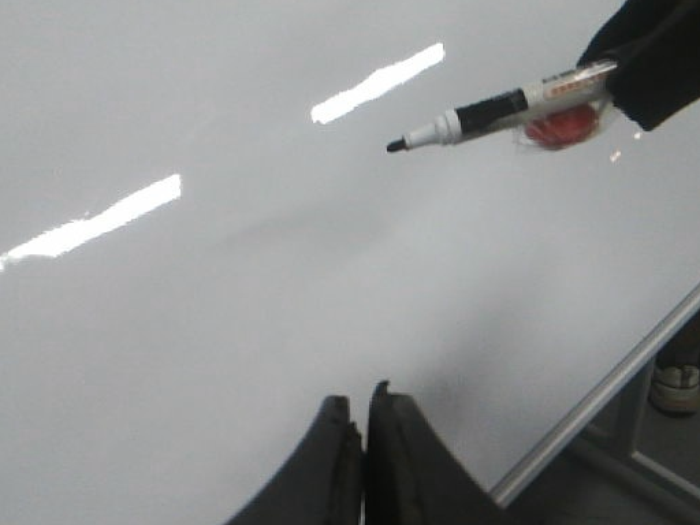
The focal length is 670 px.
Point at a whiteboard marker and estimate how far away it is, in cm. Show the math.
Position in the image: (580, 86)
Edges: (387, 149), (606, 77)
Apparent size = sqrt((606 - 387)**2 + (149 - 77)**2) = 231 px
Actual size ~ 9.1 cm
Distance from the camera = focal length * actual size / apparent size = 670 * 9.1 / 231 = 26.4 cm
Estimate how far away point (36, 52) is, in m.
0.336
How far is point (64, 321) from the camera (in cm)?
33.6
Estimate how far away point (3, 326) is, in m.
0.321
